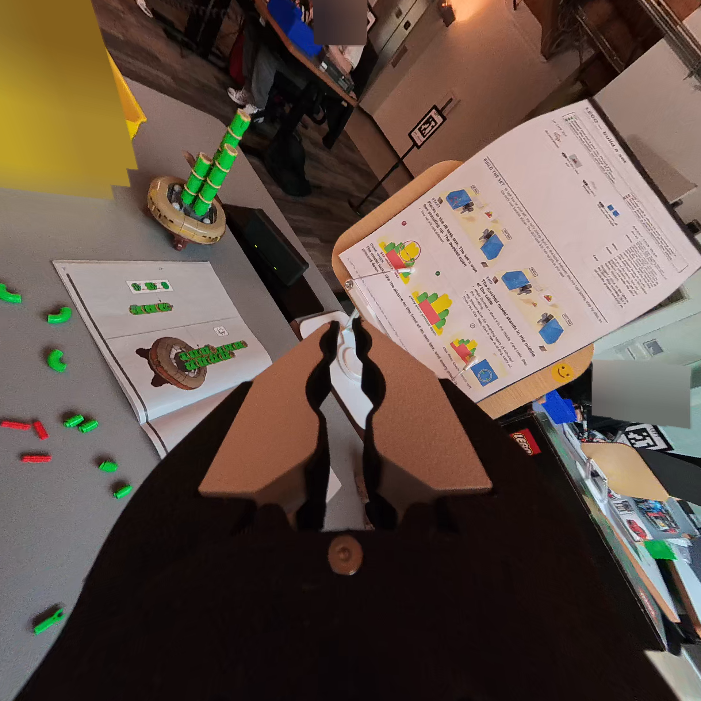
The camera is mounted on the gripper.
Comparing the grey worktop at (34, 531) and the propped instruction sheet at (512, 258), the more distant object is the propped instruction sheet.
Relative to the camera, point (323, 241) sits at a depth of 232.2 centimeters.
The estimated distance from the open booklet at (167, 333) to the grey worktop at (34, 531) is 20.3 centimeters.
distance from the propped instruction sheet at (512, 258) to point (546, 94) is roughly 695.7 centimeters
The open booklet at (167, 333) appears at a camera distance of 34.8 centimeters.
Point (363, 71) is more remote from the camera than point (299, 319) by 189.2 centimeters.
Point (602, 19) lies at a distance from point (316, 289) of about 662.6 centimeters.
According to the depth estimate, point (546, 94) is 497.2 centimeters from the camera.
